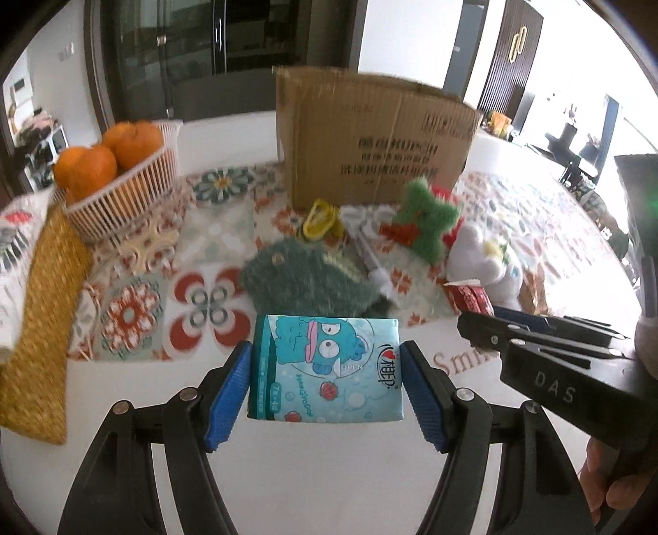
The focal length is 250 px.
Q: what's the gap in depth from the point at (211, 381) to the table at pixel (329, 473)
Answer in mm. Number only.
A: 61
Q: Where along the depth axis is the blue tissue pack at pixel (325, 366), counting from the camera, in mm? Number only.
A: 107
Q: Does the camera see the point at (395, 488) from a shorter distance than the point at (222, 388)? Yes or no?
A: No
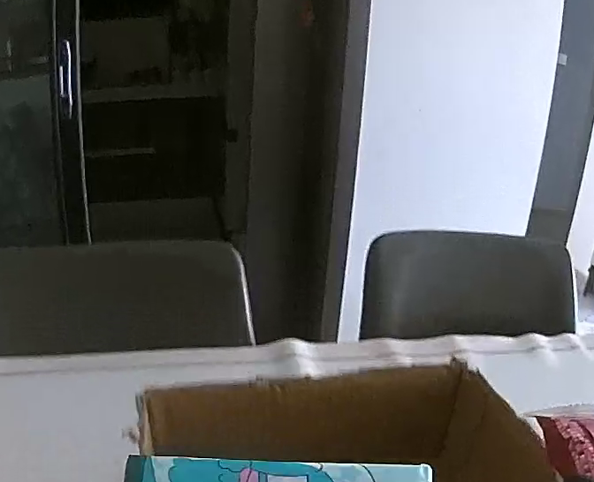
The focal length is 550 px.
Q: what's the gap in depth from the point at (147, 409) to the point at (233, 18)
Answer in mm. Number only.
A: 1173
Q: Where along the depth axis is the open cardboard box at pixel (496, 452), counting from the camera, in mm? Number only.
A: 330
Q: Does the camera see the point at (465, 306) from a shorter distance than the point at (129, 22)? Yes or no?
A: Yes
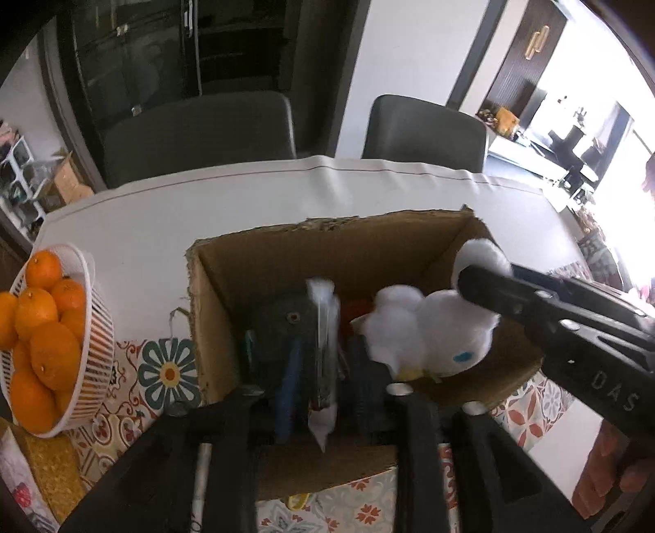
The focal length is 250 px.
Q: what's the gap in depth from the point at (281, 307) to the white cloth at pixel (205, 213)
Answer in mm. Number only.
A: 118
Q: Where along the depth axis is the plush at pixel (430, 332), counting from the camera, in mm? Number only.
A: 139
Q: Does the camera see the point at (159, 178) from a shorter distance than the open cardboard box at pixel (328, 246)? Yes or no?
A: No
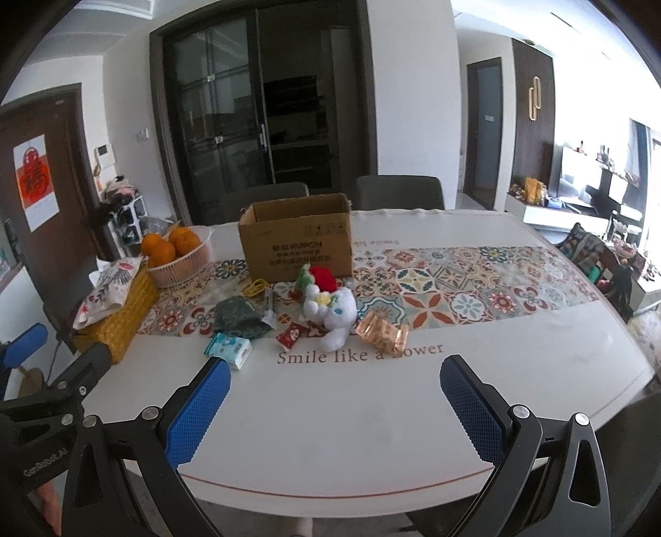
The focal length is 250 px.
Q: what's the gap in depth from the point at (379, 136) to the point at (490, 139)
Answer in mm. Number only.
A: 1252
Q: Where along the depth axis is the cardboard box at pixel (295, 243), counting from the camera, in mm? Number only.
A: 508
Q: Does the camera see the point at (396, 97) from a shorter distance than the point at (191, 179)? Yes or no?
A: Yes
